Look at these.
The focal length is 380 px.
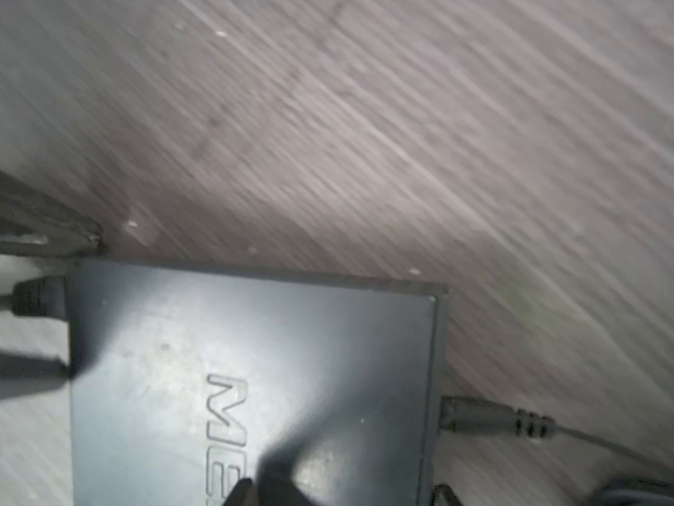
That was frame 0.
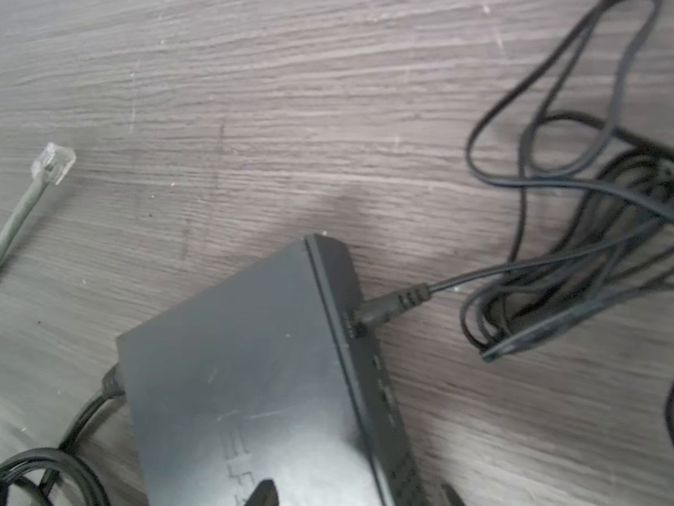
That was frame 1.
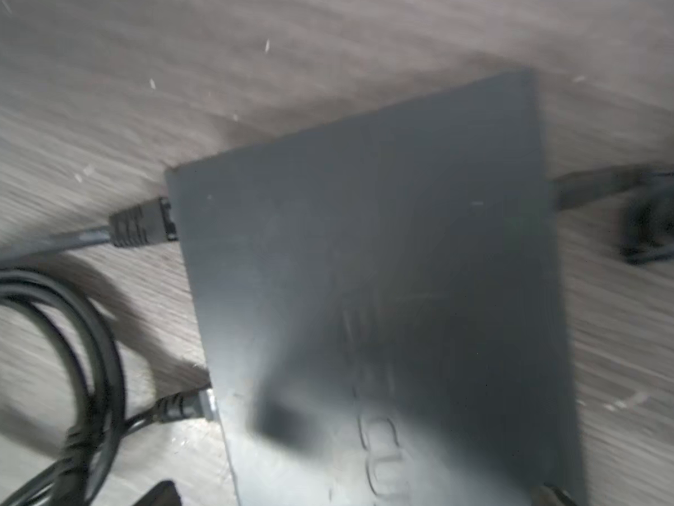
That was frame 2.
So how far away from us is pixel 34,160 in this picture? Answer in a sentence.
Pixel 34,160 appears at a camera distance of 15.5 cm.
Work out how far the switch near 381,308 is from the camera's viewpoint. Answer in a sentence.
In camera coordinates, the switch near 381,308 has a depth of 9.7 cm.
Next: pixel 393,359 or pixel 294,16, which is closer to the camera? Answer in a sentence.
Depth-wise, of pixel 393,359 and pixel 294,16, the nearer is pixel 393,359.
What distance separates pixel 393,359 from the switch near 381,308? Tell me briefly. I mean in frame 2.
Straight-line distance, pixel 393,359 to the switch near 381,308: 1.3 cm.
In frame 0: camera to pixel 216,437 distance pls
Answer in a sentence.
Pixel 216,437 has a depth from the camera of 9.3 cm.
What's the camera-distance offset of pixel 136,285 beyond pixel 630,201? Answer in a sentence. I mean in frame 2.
The difference in camera distance, pixel 136,285 minus pixel 630,201, is 4.3 cm.
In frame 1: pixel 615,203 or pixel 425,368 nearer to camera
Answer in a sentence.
Between pixel 615,203 and pixel 425,368, the one that comes first in depth is pixel 615,203.
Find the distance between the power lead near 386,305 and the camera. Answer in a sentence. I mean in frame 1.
The z-distance from the camera to the power lead near 386,305 is 11.8 cm.
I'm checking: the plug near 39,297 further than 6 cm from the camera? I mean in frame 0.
yep
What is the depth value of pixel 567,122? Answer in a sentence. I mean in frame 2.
Pixel 567,122 has a depth from the camera of 10.8 cm.
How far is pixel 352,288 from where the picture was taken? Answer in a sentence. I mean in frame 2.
Pixel 352,288 is at a depth of 9.9 cm.
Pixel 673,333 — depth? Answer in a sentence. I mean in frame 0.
The distance from the camera to pixel 673,333 comes out to 8.7 cm.
